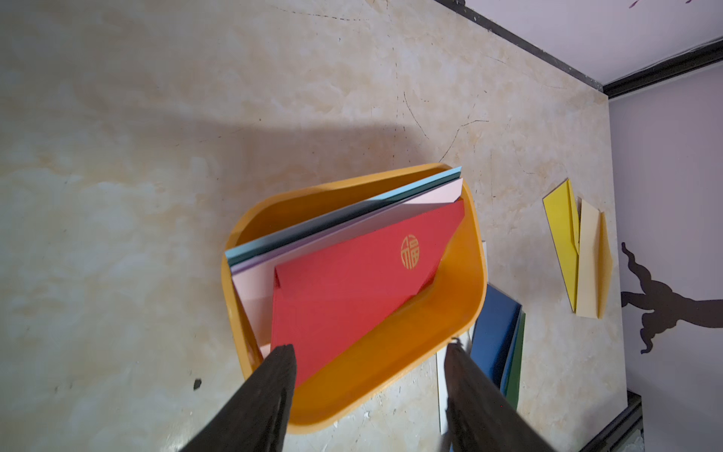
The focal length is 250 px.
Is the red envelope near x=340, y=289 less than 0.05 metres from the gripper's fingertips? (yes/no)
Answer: no
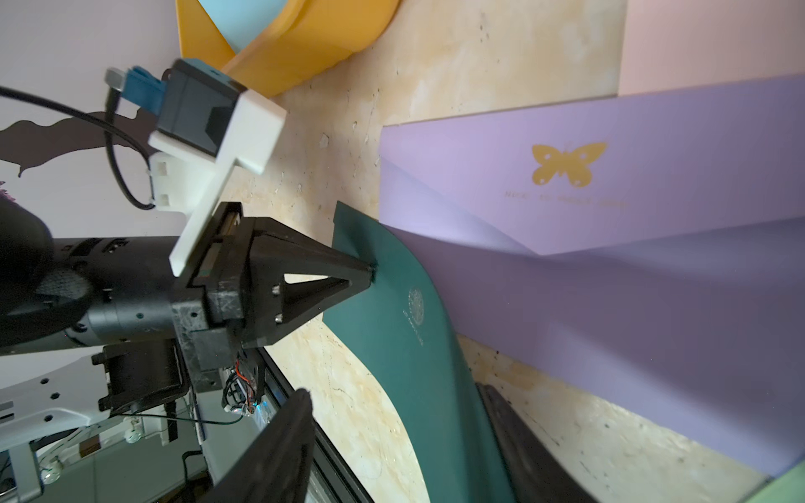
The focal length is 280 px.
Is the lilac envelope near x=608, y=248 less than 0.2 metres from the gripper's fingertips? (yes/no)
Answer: yes
